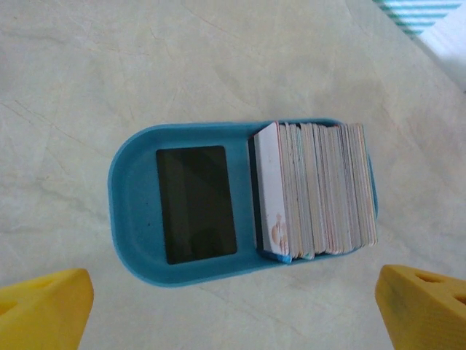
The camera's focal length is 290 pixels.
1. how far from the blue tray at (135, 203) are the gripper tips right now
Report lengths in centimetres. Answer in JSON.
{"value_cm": 13.7}
